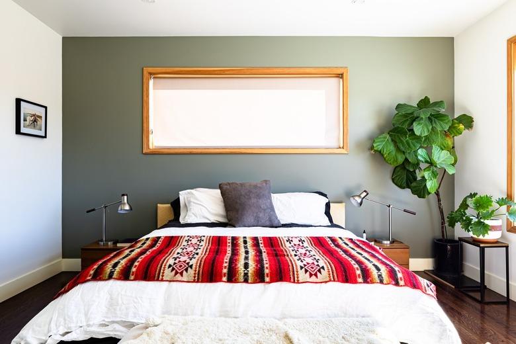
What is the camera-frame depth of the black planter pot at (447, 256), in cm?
334.0
